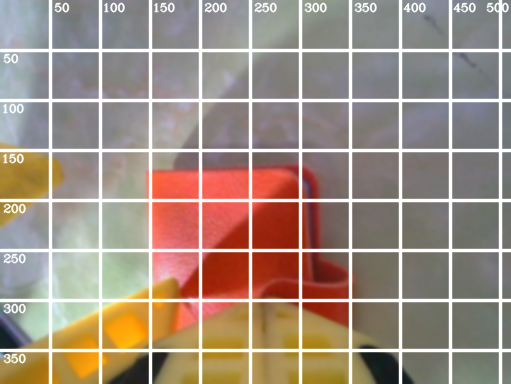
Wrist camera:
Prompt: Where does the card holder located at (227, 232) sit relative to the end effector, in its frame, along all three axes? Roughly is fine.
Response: Left: 0.01 metres, up: 0.02 metres and forward: 0.02 metres

